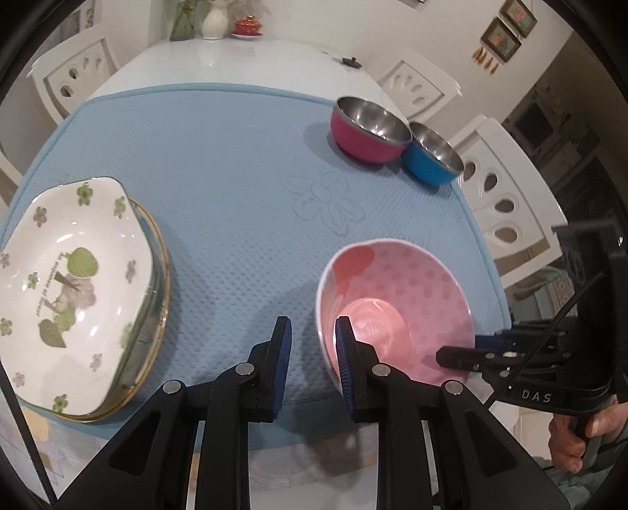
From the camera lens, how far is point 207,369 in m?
0.150

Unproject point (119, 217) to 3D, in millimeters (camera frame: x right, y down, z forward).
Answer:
(-140, -33, 134)

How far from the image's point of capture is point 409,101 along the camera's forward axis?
0.603m

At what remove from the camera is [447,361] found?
14.9cm

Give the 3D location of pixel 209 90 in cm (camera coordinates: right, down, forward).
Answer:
(-16.7, -28.3, 29.7)

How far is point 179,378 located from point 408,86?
3.006ft

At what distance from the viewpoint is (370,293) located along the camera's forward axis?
0.183m

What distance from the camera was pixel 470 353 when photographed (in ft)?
0.453

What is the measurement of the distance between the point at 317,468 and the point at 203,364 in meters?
0.121

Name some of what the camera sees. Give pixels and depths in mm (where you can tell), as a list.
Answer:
- blue mat (235, 176): 235 mm
- white vase (214, 19)
- bare tabletop (235, 54)

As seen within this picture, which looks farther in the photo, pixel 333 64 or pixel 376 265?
pixel 333 64

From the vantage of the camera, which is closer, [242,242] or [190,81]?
[242,242]

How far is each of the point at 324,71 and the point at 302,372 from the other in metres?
0.694

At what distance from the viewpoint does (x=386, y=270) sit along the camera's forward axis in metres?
0.174

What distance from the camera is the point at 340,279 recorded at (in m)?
0.163

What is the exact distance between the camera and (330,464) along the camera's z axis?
14.3 centimetres

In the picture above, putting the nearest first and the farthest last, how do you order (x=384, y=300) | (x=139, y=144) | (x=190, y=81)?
1. (x=384, y=300)
2. (x=139, y=144)
3. (x=190, y=81)

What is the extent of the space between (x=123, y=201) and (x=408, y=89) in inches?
33.31
